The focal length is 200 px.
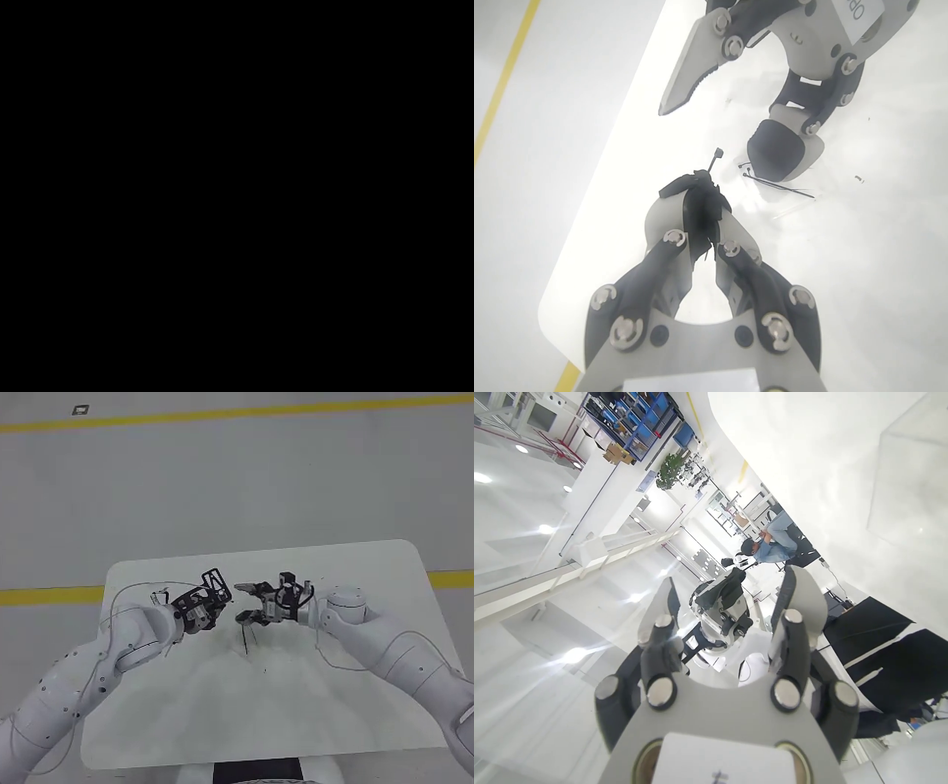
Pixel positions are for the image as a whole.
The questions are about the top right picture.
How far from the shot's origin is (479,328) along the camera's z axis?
134.4cm

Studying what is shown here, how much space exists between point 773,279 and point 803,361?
0.028 m

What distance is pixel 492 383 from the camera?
128.3cm

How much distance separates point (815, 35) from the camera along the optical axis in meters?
0.095

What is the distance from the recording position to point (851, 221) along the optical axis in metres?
0.259

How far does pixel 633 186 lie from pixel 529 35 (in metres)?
1.958

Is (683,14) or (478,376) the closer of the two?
(683,14)

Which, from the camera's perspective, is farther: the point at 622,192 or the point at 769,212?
the point at 622,192

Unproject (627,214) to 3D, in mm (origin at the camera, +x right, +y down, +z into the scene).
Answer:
(-150, 33, 348)

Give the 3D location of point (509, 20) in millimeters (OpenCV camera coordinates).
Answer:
(-1523, -1324, 1435)

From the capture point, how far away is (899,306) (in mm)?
242

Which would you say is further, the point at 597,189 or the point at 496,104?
the point at 496,104

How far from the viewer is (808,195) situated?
10.69 inches

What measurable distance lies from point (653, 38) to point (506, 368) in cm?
209.9

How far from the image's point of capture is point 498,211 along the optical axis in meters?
1.357

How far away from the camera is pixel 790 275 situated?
273 millimetres

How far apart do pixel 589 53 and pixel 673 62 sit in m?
1.360
